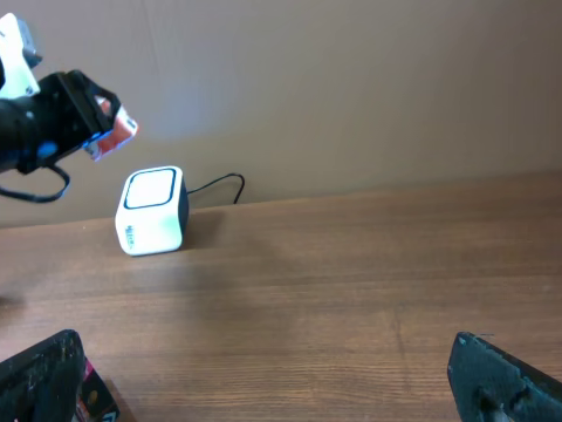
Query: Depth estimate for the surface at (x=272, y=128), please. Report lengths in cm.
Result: The camera is 60.4 centimetres from the surface at (x=272, y=128).
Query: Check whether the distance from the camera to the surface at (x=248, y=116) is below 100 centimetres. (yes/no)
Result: Yes
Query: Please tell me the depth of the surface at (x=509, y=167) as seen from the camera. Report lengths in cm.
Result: 61.0 centimetres, roughly.
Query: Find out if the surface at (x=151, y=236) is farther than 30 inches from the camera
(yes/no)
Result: No
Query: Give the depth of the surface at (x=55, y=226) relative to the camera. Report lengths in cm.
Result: Maybe 66.4 centimetres.
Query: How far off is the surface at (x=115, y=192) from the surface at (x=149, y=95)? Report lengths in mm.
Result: Looks like 189 millimetres.
